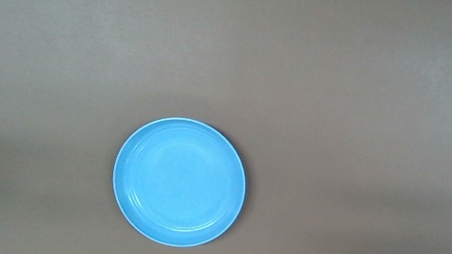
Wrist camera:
**Determine the physical width of the plate.**
About 19.8 cm, judging by the image.

**The plate is how far from the camera?**
It's roughly 55.8 cm from the lens.

